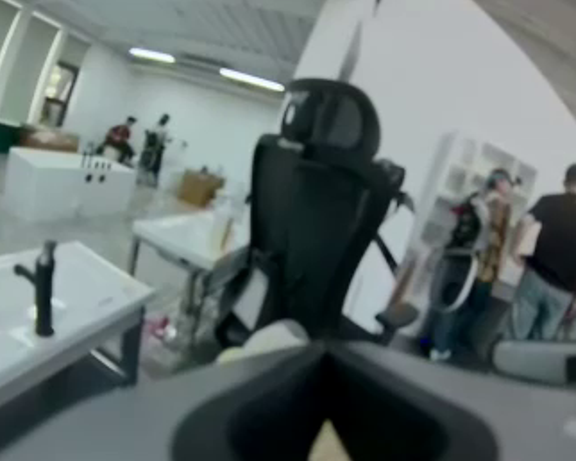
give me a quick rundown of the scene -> It's a bright indoor workspace with white walls, white-topped tables and strip lights on the ceiling. A dark office chair stands near the middle, with people and shelving in the background. The dark gripper fills the bottom of the frame.
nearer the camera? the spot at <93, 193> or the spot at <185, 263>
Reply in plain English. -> The spot at <185, 263> is closest.
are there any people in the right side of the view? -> Yes, on the right.
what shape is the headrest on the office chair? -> It's a rounded, roughly oval shape.
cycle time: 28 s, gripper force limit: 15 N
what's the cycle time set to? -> 28 s
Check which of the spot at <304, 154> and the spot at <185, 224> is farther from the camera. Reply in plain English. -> It would be the spot at <185, 224>.
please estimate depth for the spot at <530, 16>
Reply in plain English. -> Its depth is about 3.21 metres.
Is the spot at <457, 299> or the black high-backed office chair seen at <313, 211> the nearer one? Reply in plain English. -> It's the black high-backed office chair seen at <313, 211>.
